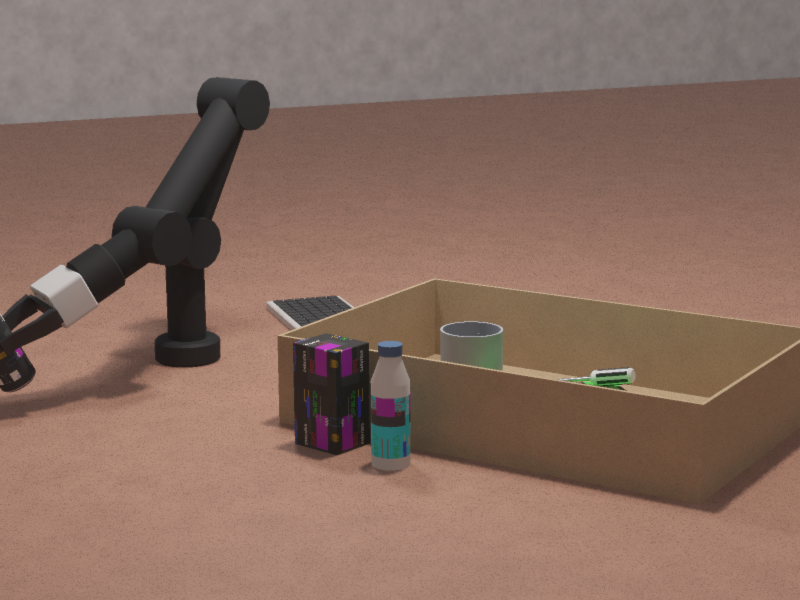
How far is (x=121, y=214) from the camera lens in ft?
7.711

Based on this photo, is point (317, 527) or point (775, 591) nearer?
point (775, 591)

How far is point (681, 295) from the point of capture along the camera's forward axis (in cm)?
295.4

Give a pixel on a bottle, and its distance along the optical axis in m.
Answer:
(390, 409), 2.040 m

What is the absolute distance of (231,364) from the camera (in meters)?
2.531

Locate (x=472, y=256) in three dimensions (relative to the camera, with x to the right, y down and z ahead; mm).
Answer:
(142, -85, 3284)

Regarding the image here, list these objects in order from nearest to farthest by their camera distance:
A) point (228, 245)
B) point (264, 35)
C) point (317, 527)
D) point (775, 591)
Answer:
1. point (775, 591)
2. point (317, 527)
3. point (228, 245)
4. point (264, 35)

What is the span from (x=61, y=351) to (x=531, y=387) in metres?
0.897

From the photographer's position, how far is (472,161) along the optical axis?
4466 millimetres

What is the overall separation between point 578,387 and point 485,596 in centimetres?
38.4

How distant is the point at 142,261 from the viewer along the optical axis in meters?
2.327

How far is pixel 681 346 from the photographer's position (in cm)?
234.7

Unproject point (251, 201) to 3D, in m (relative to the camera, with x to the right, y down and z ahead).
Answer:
(-0.344, -0.228, 3.893)

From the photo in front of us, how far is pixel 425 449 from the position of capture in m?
2.130

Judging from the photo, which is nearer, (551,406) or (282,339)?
(551,406)

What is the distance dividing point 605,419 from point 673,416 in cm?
8.7

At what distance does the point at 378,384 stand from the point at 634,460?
0.320 metres

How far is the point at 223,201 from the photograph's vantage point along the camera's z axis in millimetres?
3894
